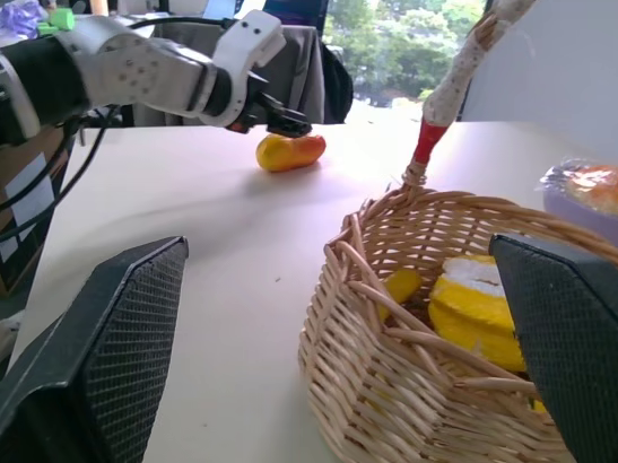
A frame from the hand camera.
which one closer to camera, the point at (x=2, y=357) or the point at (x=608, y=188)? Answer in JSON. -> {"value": "point at (x=608, y=188)"}
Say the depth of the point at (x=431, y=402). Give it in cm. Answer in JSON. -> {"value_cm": 19}
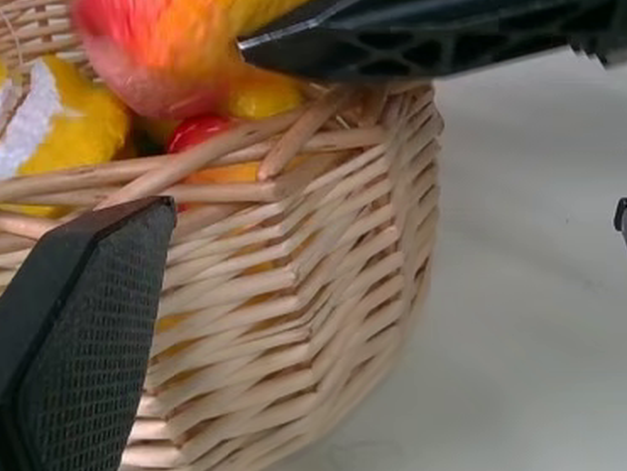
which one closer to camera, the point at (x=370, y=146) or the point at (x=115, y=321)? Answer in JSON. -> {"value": "point at (x=115, y=321)"}
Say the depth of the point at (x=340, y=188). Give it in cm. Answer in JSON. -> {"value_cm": 15}
